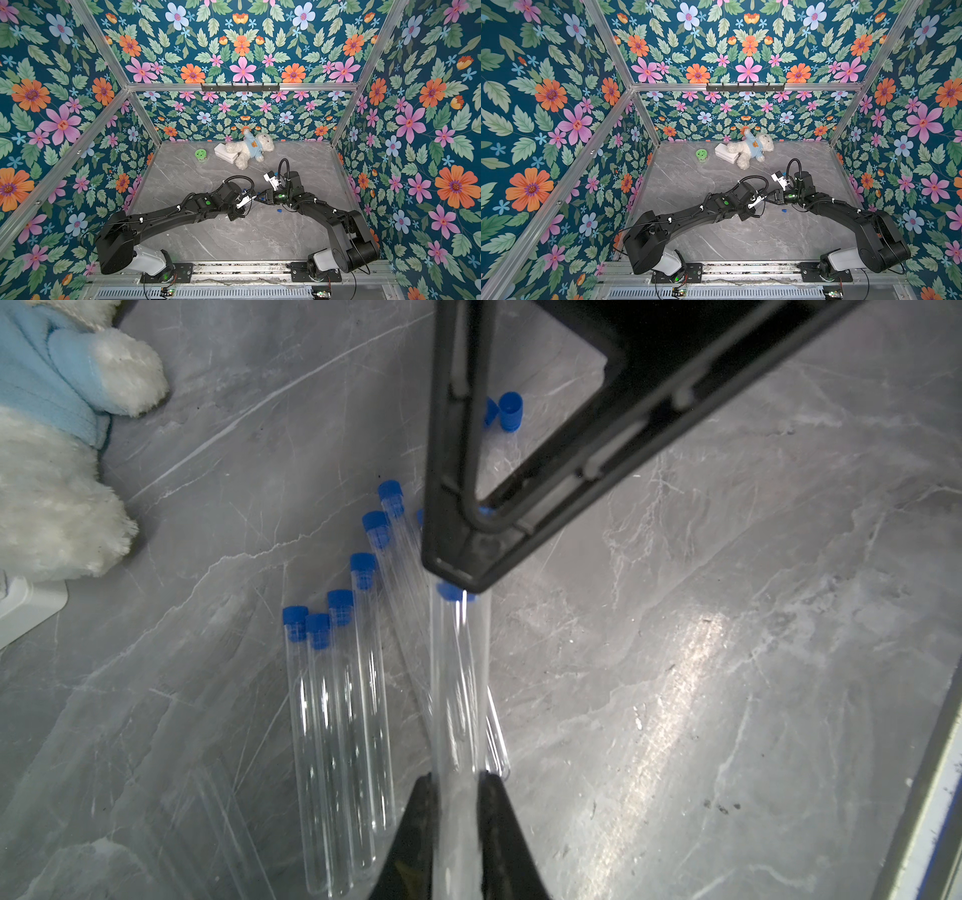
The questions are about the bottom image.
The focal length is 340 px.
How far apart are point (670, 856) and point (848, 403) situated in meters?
0.261

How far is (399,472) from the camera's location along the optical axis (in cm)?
23.3

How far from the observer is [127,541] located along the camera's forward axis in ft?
0.729

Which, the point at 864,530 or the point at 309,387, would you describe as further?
the point at 309,387

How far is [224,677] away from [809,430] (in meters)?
0.395

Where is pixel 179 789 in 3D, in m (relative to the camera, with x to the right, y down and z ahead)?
(-0.192, 0.117, 0.220)

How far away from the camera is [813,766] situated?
0.172 meters

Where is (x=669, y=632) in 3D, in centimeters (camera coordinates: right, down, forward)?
(11.4, 1.7, 19.2)

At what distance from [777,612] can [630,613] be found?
0.078 metres

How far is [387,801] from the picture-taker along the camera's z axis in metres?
0.200

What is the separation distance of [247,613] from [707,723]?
0.962ft

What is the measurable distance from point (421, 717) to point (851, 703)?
23.1 centimetres

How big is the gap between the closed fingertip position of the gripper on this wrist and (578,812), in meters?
0.122

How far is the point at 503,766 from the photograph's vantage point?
194 mm

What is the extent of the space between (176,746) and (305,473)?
196mm

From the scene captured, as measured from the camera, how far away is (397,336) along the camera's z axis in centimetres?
25.1

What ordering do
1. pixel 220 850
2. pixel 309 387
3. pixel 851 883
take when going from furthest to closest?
pixel 309 387 → pixel 220 850 → pixel 851 883

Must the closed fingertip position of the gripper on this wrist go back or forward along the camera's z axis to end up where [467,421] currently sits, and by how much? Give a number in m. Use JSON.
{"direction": "back", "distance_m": 0.034}

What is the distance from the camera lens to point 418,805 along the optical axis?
0.079 meters

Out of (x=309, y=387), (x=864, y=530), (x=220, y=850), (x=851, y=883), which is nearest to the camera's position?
(x=851, y=883)

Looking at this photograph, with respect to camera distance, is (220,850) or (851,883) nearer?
(851,883)

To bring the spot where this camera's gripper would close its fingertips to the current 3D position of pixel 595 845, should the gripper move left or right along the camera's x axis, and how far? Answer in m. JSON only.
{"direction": "right", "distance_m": 0.068}

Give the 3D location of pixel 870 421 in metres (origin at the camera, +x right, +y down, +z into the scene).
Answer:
(0.229, -0.096, 0.193)

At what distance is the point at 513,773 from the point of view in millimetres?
193

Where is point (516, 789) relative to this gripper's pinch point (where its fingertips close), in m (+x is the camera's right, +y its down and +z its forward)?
(0.026, 0.050, 0.096)

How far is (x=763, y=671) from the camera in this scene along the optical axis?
18.2 cm

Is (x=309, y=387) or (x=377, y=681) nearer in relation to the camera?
(x=377, y=681)
